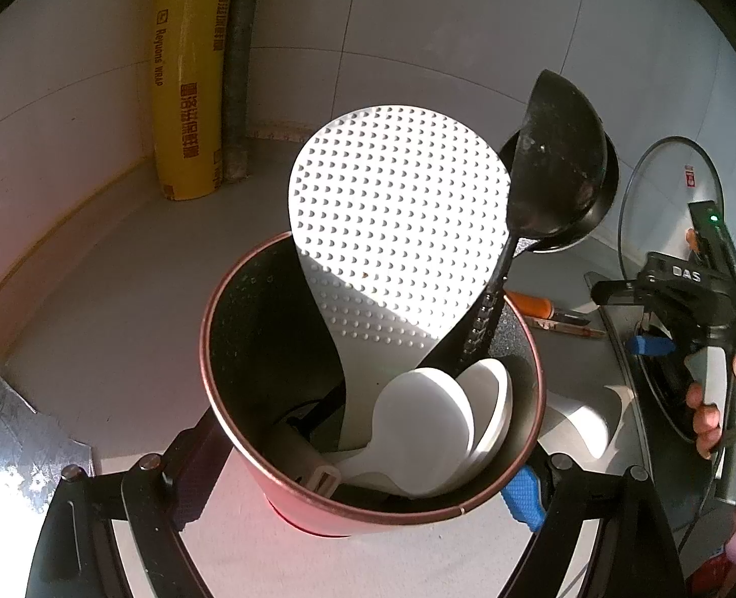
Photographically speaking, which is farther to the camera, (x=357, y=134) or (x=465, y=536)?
(x=465, y=536)

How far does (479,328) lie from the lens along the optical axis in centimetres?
10.8

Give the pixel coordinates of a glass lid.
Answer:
(667,208)

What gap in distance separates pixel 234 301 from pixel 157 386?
166mm

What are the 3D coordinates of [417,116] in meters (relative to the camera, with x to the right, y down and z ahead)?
(0.017, -0.064, 0.097)

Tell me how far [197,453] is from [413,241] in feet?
0.32

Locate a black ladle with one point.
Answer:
(556, 152)

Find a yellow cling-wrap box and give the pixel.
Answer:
(187, 82)

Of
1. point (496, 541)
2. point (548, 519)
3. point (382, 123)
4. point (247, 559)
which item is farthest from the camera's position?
point (496, 541)

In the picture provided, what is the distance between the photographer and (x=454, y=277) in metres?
0.11

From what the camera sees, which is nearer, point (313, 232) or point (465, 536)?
point (313, 232)

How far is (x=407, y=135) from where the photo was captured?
9.8 cm

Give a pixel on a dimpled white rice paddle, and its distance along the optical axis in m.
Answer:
[395,229], 0.106 m

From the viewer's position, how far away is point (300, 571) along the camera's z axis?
13.2 centimetres

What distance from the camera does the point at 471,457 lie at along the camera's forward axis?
76 millimetres

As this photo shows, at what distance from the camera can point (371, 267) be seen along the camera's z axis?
110 millimetres

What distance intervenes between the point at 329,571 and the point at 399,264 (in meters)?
0.18

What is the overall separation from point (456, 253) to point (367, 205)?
35 mm

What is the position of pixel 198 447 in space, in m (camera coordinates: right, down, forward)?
(-0.051, 0.045, 0.078)

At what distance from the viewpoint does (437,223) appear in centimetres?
10.3

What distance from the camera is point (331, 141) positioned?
0.10 metres

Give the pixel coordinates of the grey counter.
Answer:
(117, 330)

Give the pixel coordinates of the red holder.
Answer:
(303, 511)
